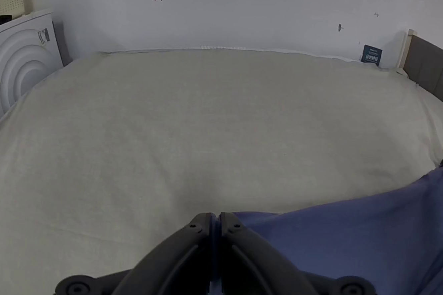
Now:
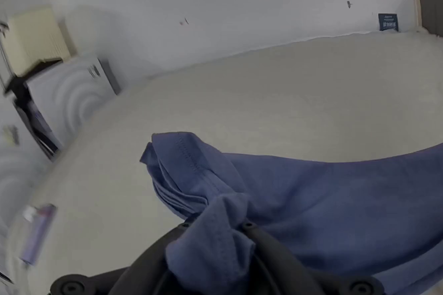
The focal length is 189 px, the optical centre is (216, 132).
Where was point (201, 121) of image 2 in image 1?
[151, 148]
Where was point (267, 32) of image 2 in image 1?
[245, 33]
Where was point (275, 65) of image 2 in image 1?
[251, 80]
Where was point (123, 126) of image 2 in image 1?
[56, 123]
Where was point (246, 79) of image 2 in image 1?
[214, 92]
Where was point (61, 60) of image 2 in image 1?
[10, 17]
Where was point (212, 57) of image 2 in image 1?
[178, 46]
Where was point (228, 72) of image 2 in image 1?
[193, 74]
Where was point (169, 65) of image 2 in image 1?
[128, 44]
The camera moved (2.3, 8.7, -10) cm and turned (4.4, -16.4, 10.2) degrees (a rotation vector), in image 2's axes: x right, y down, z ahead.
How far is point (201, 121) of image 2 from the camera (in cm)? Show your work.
Same point in image 1: (151, 148)
Lens distortion: small
Corrected for the turn = (151, 148) rotated by (-4.4, 16.4, -10.2) degrees = (212, 168)
Disparity in y = 168 - 121 = 47 px
Pixels from centre = 168 - 132 = 36 px
Depth = (focal length * move down - pixels from centre * move ahead) / disparity = (189 * 8.7 - 36 * (-10)) / 47 = (1644.3 - (-360)) / 47 = 2004.3 / 47 = 42.6 cm
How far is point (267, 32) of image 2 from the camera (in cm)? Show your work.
Same point in image 1: (245, 33)
Lens distortion: too large to triangulate
Estimated depth ~ 94.6 cm
